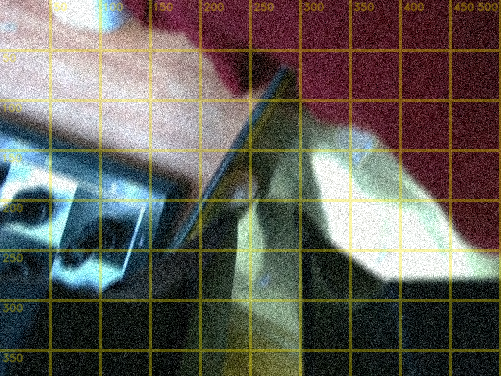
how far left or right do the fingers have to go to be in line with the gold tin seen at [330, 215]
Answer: Right: 31 millimeters
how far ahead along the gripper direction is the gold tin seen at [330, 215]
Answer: 17 millimeters
